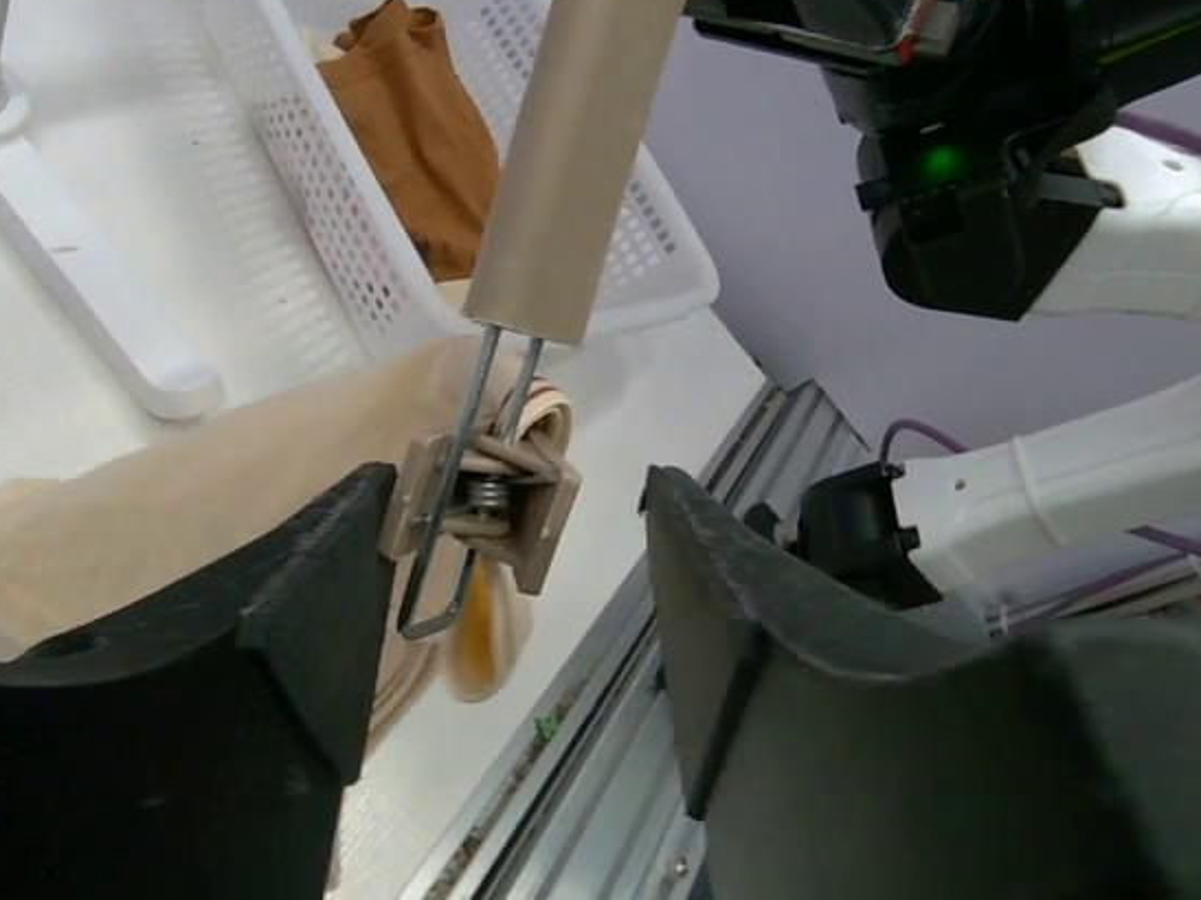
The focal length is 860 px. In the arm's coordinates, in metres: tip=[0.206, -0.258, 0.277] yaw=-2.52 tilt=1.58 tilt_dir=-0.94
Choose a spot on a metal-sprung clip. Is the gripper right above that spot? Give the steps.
Metal-sprung clip: at (486, 488)
Where the gripper would land: (516, 484)
Gap right in the picture ≈ -0.003 m
Gap up in the picture ≈ -0.001 m
Picture right, in the arm's axes = (cos(yaw), sin(yaw)) = (cos(-2.52), sin(-2.52)) = (-0.813, -0.582)
Picture up, in the arm's axes = (-sin(yaw), cos(yaw)) = (0.582, -0.813)
Move = gap right × picture right + gap up × picture up = -0.003 × (-0.813, -0.582) + (-0.001) × (0.582, -0.813) = (0.002, 0.003) m
New position = tip + move = (0.206, -0.258) + (0.002, 0.003) = (0.208, -0.255) m
Length of the move = √(0.002² + 0.003²) = 0.004 m
Lined up (within 0.02 m)? 0.004 < 0.02, so yes
